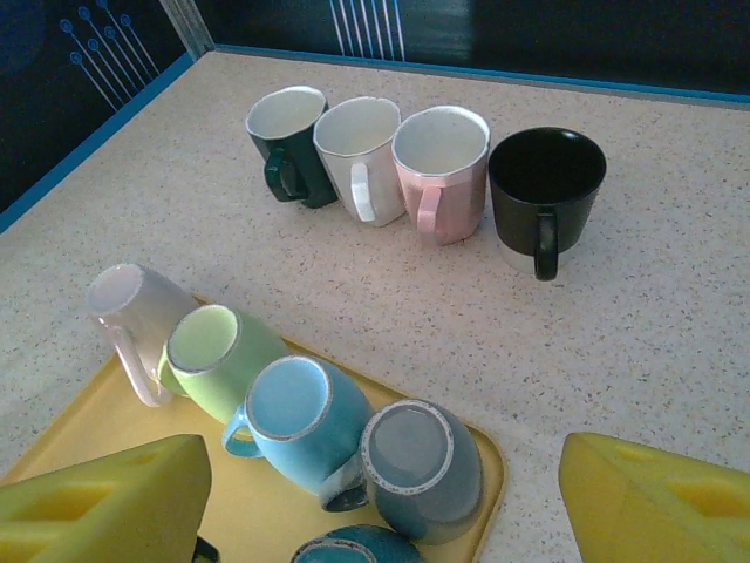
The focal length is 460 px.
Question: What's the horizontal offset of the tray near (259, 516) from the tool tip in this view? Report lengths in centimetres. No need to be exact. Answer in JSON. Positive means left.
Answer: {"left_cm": 9}

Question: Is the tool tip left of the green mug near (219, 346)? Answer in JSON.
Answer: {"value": false}

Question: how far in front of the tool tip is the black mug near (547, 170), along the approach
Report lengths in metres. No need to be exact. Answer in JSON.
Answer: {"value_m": 0.33}

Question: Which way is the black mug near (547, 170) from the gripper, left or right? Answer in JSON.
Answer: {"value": "right"}

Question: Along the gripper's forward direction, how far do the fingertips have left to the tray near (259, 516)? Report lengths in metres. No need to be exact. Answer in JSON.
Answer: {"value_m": 0.16}

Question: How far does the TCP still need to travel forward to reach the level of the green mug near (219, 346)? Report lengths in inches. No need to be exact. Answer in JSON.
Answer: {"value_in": 8}

